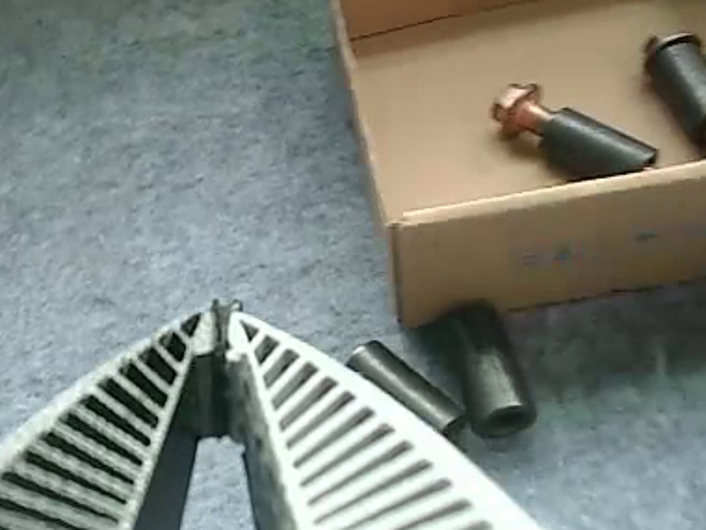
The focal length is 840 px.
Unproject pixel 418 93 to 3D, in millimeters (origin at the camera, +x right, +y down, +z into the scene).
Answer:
(26, -67, 327)

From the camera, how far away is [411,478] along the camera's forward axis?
9.4 centimetres

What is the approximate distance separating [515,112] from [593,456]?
0.387 feet

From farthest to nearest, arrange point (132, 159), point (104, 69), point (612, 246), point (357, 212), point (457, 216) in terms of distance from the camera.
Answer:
point (104, 69) → point (132, 159) → point (357, 212) → point (612, 246) → point (457, 216)

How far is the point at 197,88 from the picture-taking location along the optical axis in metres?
0.347

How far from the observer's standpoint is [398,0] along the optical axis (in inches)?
13.29

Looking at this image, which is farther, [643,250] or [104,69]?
[104,69]

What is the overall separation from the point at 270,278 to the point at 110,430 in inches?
7.32

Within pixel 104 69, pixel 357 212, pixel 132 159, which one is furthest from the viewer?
pixel 104 69

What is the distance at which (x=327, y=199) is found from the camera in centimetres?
30.2

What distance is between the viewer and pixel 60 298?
0.288m

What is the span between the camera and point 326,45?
354mm

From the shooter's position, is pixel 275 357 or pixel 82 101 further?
pixel 82 101

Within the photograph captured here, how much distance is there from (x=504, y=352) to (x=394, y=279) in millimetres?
36

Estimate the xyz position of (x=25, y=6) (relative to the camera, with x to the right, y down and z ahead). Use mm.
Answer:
(-164, -129, 398)

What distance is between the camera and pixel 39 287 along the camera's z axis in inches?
11.52

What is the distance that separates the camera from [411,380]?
0.241 m

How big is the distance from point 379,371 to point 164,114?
0.158 metres

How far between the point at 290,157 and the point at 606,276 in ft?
0.402

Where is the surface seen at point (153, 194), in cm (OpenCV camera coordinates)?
(-7.6, -2.7, 31.2)

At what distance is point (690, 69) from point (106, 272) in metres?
0.213

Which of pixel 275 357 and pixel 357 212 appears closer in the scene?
pixel 275 357

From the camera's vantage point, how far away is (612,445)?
240 millimetres
